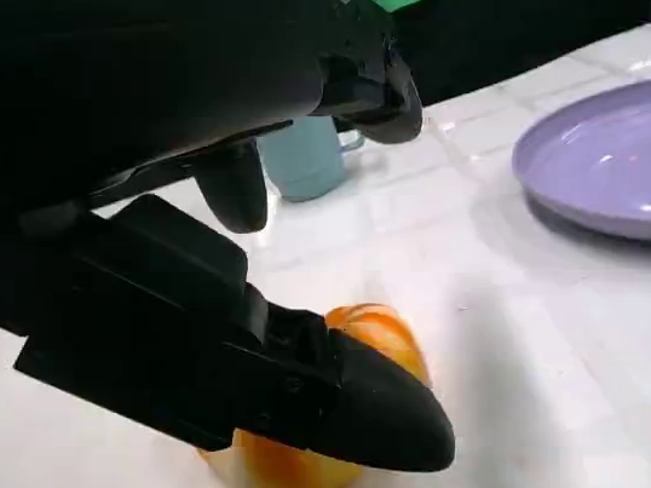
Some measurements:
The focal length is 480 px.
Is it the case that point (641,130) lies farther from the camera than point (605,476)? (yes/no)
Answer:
Yes
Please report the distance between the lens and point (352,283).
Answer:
30.4 cm
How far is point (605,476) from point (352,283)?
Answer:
17.2 cm
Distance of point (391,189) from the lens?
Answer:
39.9 cm
